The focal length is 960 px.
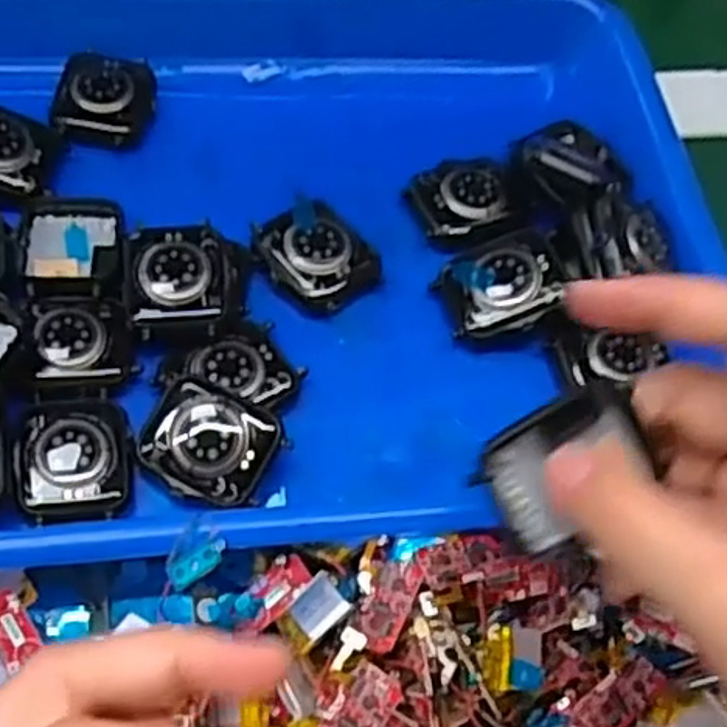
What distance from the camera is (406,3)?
0.44 meters

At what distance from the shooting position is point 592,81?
438 mm

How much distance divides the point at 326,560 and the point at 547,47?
10.54 inches

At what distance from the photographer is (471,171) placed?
38.8cm

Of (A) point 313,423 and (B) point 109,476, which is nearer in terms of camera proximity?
(B) point 109,476

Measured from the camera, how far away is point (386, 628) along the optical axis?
274mm

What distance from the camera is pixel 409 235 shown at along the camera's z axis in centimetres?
37.8

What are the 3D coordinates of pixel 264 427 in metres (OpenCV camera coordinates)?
(-0.032, 0.021, 0.307)

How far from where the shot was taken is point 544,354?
35.8 cm

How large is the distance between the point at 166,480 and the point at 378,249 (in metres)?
0.13

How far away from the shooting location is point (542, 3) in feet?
1.45

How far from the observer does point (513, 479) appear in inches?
9.80

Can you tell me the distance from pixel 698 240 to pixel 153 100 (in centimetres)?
21.6

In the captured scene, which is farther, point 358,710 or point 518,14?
point 518,14

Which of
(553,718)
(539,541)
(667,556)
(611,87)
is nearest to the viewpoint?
(667,556)

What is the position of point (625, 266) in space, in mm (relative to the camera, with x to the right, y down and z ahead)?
(90, -32, 354)

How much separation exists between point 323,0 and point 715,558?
30.8 centimetres

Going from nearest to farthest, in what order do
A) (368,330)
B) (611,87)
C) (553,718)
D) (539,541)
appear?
(539,541)
(553,718)
(368,330)
(611,87)

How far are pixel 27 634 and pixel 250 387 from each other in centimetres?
10.7

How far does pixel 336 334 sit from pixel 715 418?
143 millimetres

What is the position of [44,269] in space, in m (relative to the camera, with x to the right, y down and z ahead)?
(-0.113, -0.032, 0.339)

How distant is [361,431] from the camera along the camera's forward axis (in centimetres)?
33.5

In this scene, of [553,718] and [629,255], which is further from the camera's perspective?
[629,255]
